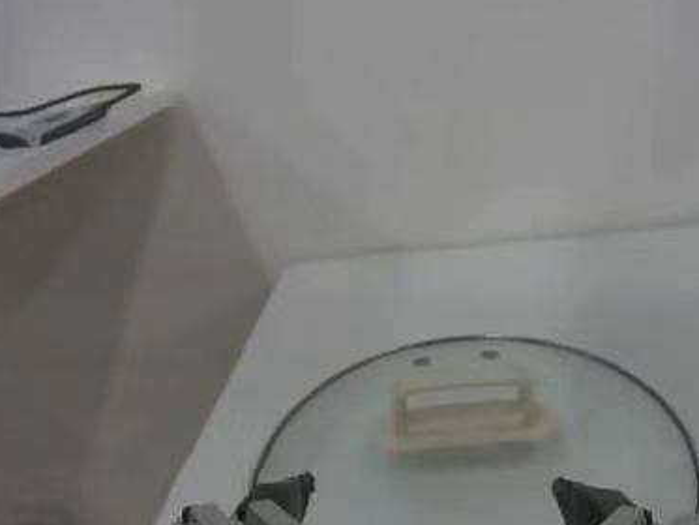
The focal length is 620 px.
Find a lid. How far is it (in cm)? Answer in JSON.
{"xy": [435, 437], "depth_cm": 38.1}
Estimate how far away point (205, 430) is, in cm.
47.0
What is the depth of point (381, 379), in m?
0.48
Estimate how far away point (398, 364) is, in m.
0.50
